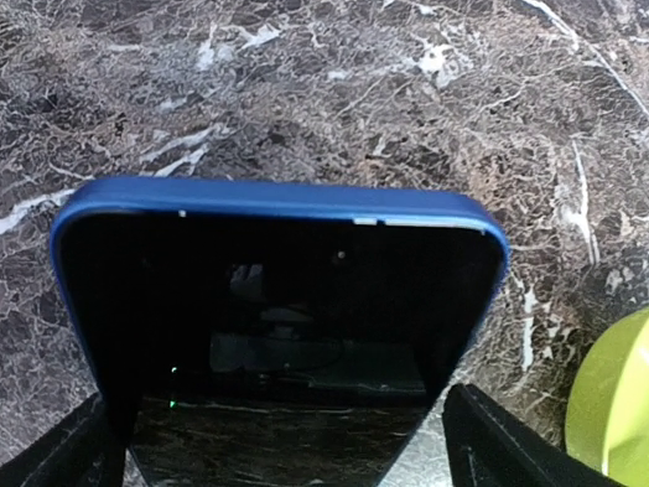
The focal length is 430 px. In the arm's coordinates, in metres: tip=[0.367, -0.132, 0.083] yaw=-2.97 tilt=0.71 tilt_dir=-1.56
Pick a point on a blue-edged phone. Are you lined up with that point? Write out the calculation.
Blue-edged phone: pixel (275, 331)
Where the gripper would land, going straight down: (287, 416)
Error right in the picture ≈ -0.006 m
Error up in the picture ≈ 0.022 m
Picture right, in the arm's axes = (cos(yaw), sin(yaw)) = (cos(-2.97), sin(-2.97)) = (-0.985, -0.171)
Picture up, in the arm's axes = (-sin(yaw), cos(yaw)) = (0.171, -0.985)
Move = error right · picture right + error up · picture up = -0.006 · (-0.985, -0.171) + 0.022 · (0.171, -0.985) = (0.010, -0.021) m
Goal = tip + move = (0.367, -0.132) + (0.010, -0.021) = (0.377, -0.153) m
Length of the move = √(0.010² + (-0.021)²) = 0.023 m
Lined up (within 0.02 m)? 0.023 ≥ 0.02, so no
